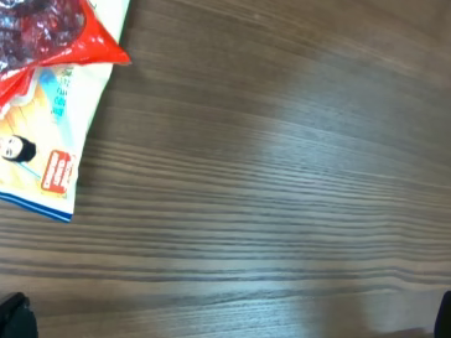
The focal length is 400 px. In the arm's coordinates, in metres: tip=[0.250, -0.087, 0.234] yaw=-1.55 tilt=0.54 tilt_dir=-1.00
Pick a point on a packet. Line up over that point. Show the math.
Packet: pixel (14, 164)
Going straight down, the gripper lands at: (87, 160)
Gap right in the picture ≈ -0.050 m
Gap up in the picture ≈ 0.007 m
Picture right, in the arm's axes = (cos(yaw), sin(yaw)) = (cos(-1.55), sin(-1.55)) = (0.021, -1.000)
Picture up, in the arm's axes = (-sin(yaw), cos(yaw)) = (1.000, 0.021)
Move = gap right × picture right + gap up × picture up = -0.050 × (0.021, -1.000) + 0.007 × (1.000, 0.021) = (0.006, 0.050) m
New position = tip + move = (0.250, -0.087) + (0.006, 0.050) = (0.256, -0.037) m
Length of the move = √(0.006² + 0.050²) = 0.050 m
Lined up to begin with (within 0.02 m)? 0.050 ≥ 0.02, so no
